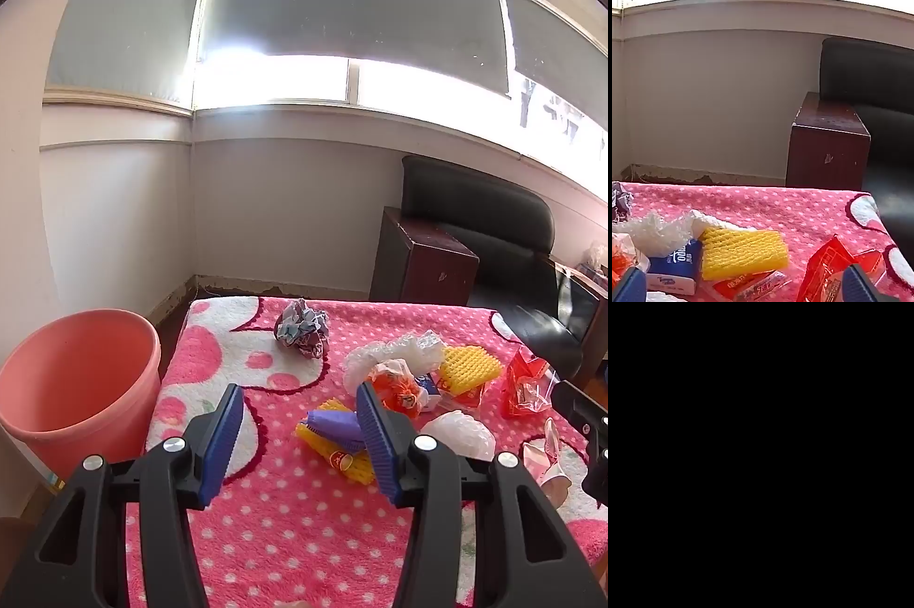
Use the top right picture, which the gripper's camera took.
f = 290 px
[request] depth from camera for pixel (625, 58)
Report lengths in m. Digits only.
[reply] 1.37
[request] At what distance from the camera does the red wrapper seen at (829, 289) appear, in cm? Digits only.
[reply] 24
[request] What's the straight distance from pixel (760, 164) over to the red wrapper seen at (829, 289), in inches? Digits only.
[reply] 49
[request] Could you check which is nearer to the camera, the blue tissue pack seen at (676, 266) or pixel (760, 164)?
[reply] blue tissue pack seen at (676, 266)
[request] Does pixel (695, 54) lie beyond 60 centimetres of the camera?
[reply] yes
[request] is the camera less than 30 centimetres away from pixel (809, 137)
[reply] no
